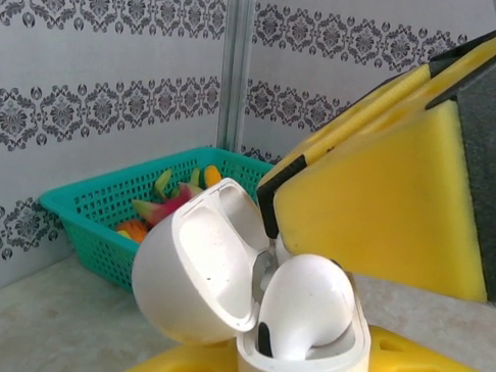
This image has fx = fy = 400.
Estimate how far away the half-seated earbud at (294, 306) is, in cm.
6.2
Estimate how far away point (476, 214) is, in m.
0.066
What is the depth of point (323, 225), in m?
0.078
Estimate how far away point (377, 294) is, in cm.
59.8
